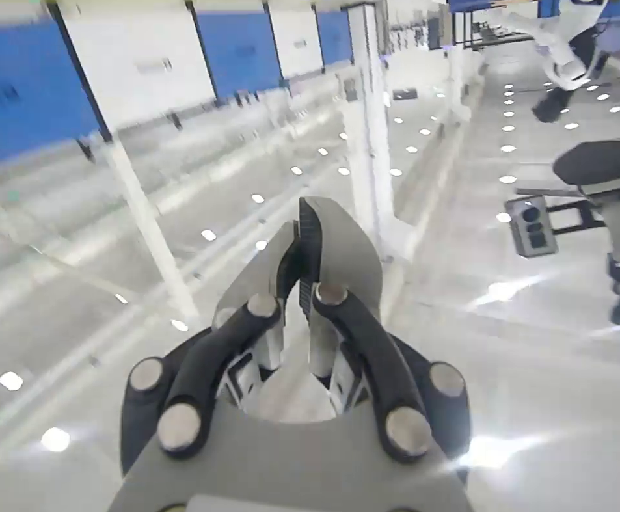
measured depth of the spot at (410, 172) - 6.35 m
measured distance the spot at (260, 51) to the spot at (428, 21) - 3.17 m
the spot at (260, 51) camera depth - 4.05 m
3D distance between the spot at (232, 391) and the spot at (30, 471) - 4.50 m
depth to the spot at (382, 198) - 5.13 m
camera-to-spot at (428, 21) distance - 5.04 m
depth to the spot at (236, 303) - 0.09 m
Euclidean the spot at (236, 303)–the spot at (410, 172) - 6.82 m
